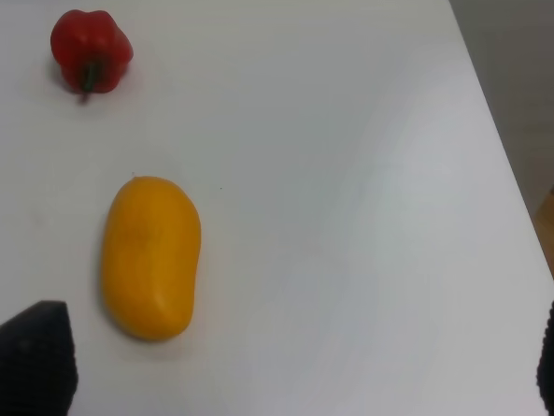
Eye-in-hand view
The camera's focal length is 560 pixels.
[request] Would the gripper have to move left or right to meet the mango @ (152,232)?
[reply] Left.
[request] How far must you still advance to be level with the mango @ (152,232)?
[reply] 0.240 m.
